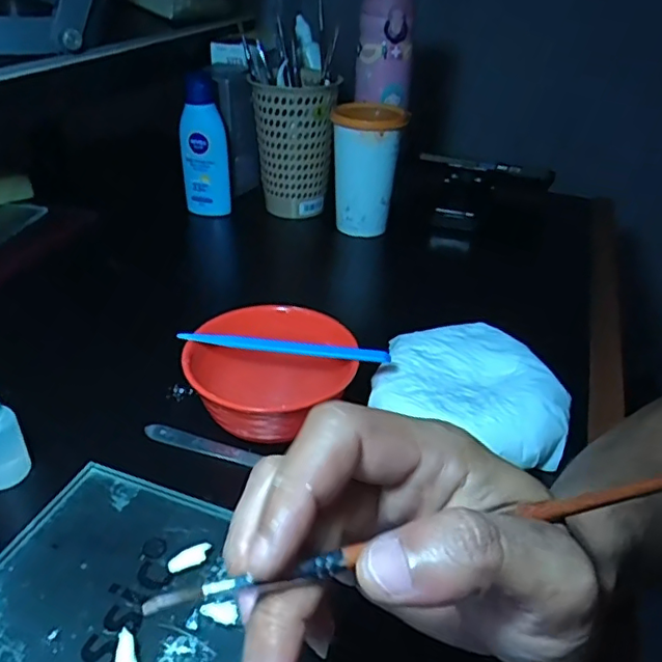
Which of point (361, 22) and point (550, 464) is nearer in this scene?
point (550, 464)

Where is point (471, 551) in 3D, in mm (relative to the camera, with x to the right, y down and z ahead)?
(36, 57, 155)

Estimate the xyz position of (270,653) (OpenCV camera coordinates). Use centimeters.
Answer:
(-1.6, 8.5, 15.9)

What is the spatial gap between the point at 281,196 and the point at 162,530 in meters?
0.44

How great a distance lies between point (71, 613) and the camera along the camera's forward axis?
11.15 inches

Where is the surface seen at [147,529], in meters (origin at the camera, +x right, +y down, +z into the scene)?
(-0.100, 0.109, 0.329)

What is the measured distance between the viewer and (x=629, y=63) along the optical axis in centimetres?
92.3

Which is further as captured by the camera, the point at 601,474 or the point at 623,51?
the point at 623,51

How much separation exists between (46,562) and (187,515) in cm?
7.4

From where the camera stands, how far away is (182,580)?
0.978 feet

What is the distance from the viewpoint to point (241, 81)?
0.66m

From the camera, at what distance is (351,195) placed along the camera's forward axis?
0.63 metres

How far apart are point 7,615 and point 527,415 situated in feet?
0.97

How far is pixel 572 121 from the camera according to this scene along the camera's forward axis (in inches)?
45.62

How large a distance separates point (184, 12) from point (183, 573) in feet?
2.05

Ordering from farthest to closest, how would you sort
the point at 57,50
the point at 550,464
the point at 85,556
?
the point at 57,50 > the point at 550,464 > the point at 85,556

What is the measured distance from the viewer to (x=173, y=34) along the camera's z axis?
65.9 centimetres

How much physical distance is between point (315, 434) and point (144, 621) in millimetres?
174

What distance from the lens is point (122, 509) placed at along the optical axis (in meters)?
0.34

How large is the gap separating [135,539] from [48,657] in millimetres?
69

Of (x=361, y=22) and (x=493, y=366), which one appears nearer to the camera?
(x=493, y=366)

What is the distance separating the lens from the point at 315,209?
2.265ft

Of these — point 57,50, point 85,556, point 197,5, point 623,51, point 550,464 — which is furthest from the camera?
point 623,51
